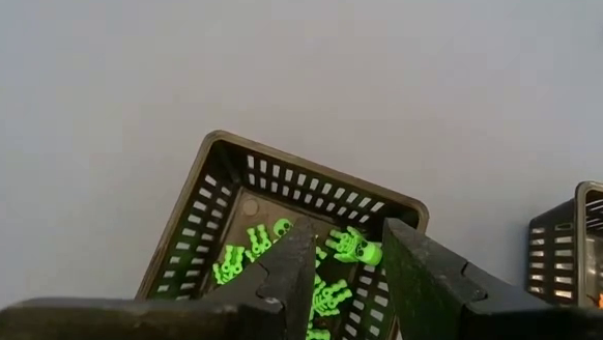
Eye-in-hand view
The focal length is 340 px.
Operator: Find out if the spot at (10, 167) is farther than 360 mm from the camera
Robot: No.
Operator: how far is the spot at (29, 230) from the spot at (10, 167) in real life
I need it in millimeters.
Robot: 41 mm.
Operator: Estimate the camera's range to the spot at (29, 230). I need it in millimeters.
Robot: 193 mm.
